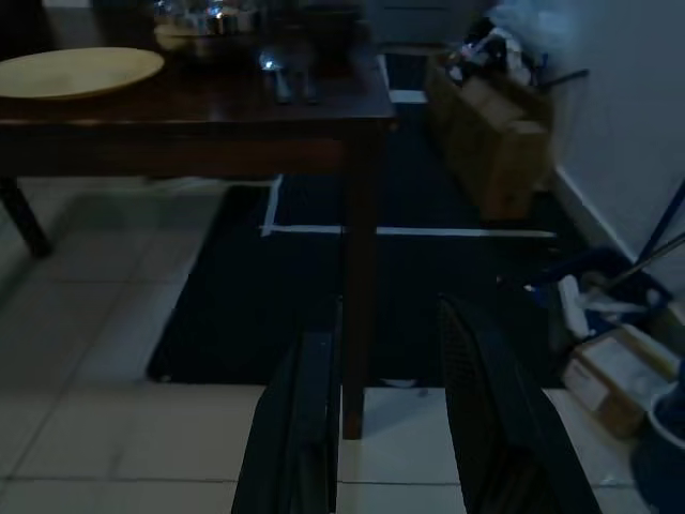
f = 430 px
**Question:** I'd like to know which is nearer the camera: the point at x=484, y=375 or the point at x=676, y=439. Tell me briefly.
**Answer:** The point at x=484, y=375, it seems.

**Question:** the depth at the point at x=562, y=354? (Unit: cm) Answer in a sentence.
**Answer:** The depth is 99.6 centimetres.

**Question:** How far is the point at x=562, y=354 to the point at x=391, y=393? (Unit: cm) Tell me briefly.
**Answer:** Roughly 41.5 centimetres in a straight line.

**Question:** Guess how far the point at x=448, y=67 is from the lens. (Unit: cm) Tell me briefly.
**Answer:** Approximately 165.6 centimetres.

